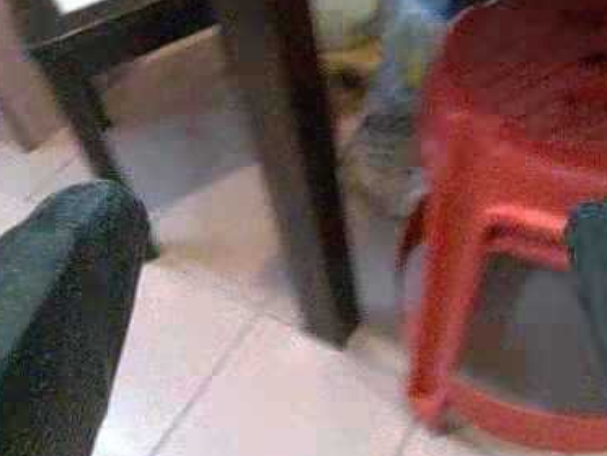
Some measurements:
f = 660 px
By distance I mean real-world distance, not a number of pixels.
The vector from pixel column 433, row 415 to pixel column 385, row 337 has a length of 0.16 metres.
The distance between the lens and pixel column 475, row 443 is 0.82 metres.
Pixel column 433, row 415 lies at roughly 0.78 metres from the camera.
